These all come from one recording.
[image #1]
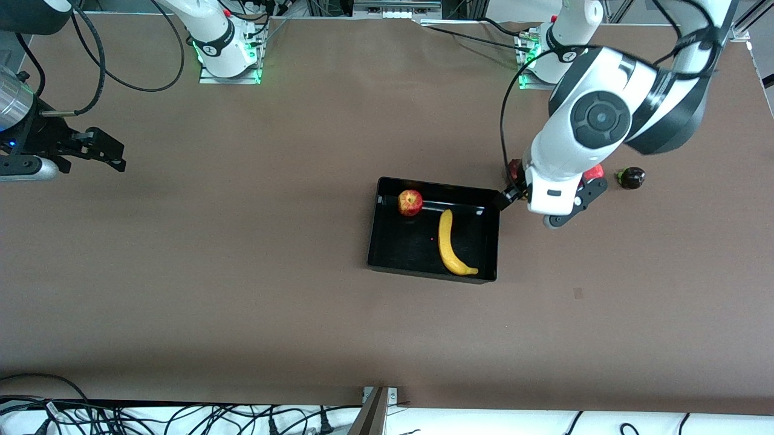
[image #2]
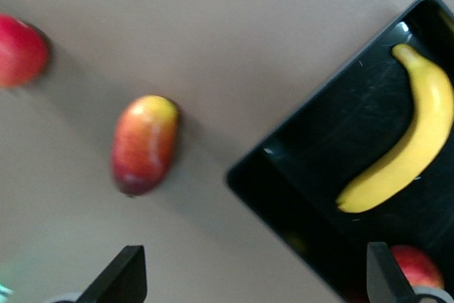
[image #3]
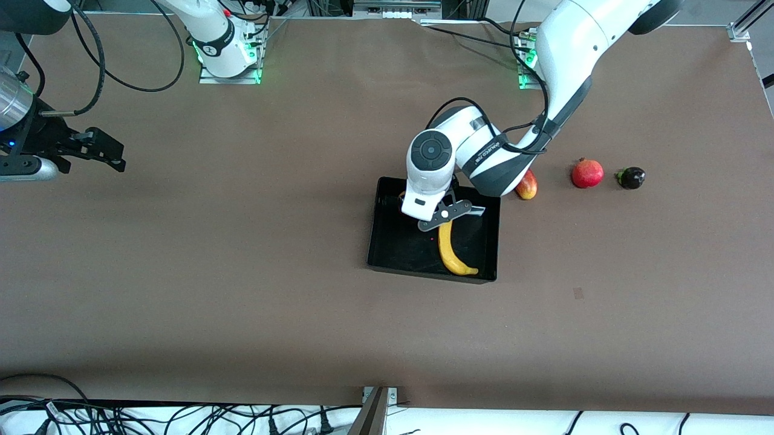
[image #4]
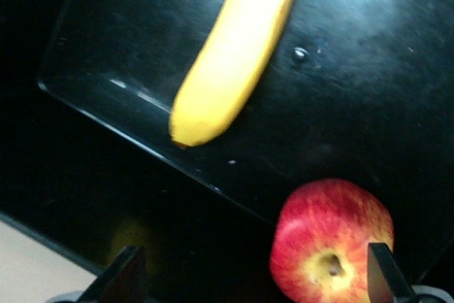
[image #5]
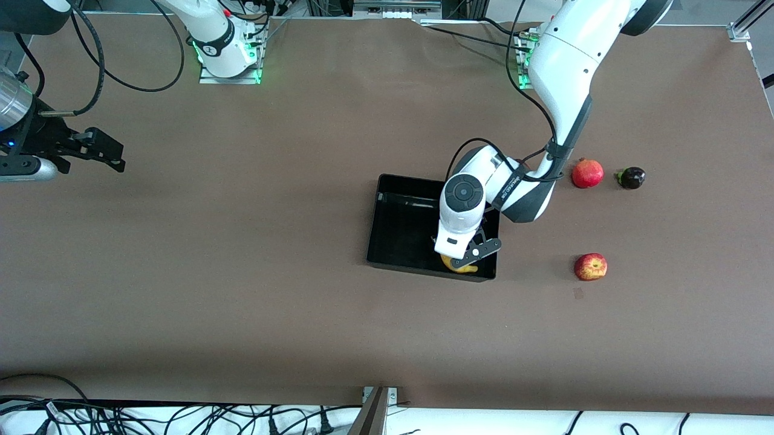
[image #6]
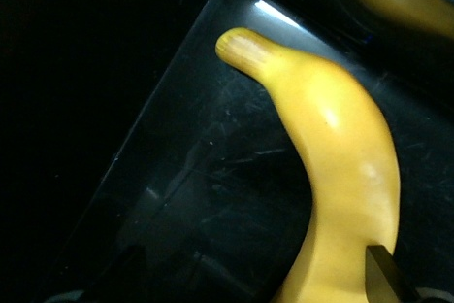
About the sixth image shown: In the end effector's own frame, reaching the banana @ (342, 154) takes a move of 3.4 centimetres right, 4.6 centimetres up and 1.2 centimetres back.
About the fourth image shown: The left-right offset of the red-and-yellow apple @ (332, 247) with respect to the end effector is 3.6 centimetres right.
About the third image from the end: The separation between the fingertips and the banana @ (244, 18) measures 11.6 centimetres.
